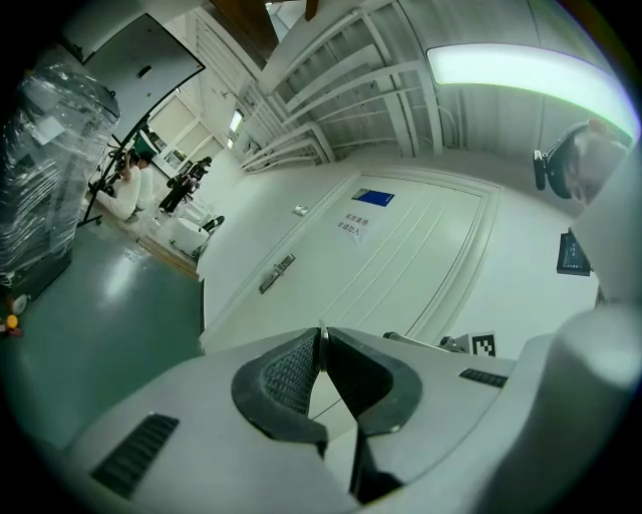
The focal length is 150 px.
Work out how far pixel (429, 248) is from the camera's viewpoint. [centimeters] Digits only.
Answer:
59
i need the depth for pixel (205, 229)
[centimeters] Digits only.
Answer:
288
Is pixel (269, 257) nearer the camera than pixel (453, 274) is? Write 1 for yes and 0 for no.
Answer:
0
